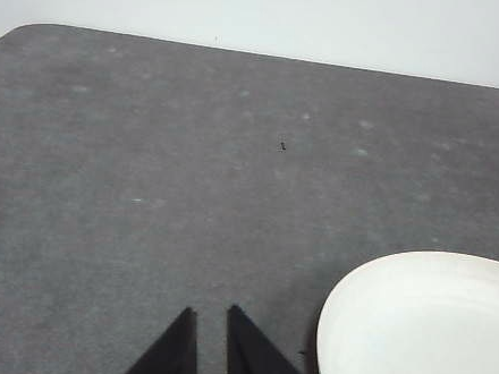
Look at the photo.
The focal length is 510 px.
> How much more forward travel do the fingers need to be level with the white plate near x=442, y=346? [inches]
~5.5 inches
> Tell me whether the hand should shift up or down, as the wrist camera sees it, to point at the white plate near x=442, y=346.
down
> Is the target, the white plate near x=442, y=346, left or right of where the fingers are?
right
